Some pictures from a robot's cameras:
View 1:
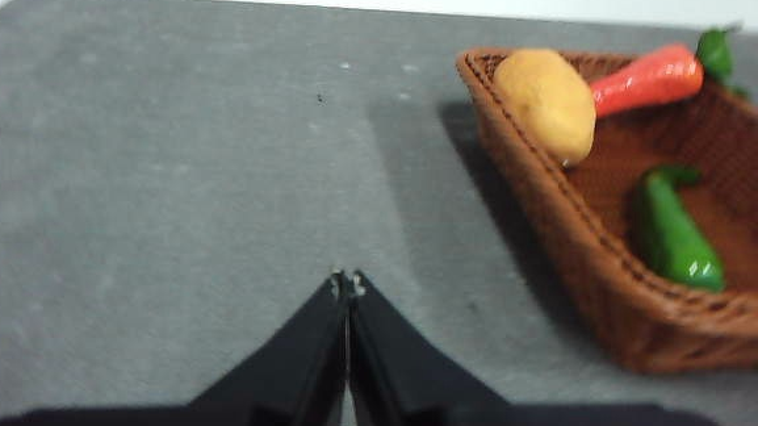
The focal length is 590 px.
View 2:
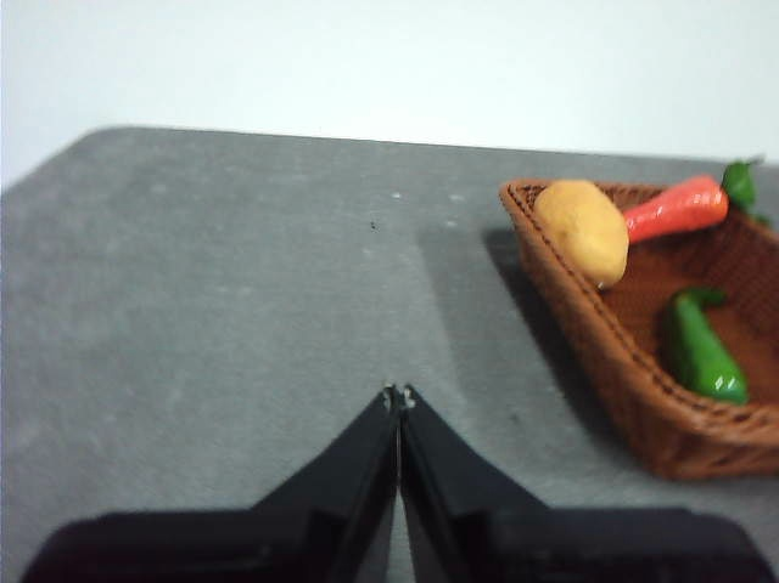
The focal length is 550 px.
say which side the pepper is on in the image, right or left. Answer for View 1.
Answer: right
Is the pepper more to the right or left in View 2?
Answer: right
